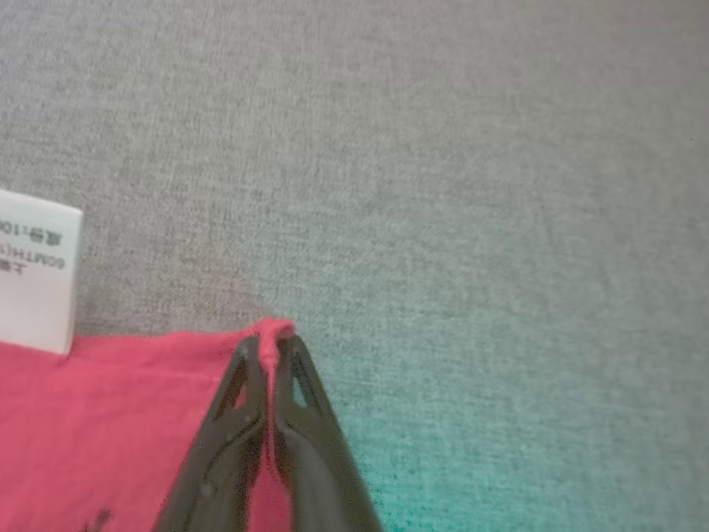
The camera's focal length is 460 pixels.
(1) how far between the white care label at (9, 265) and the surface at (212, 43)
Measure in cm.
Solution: 10.3 centimetres
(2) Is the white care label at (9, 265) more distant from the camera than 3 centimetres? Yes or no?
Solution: yes
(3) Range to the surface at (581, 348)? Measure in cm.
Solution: 12.7 centimetres
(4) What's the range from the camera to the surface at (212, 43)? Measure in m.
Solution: 0.150 metres
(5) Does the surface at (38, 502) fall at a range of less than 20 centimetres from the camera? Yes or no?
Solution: yes
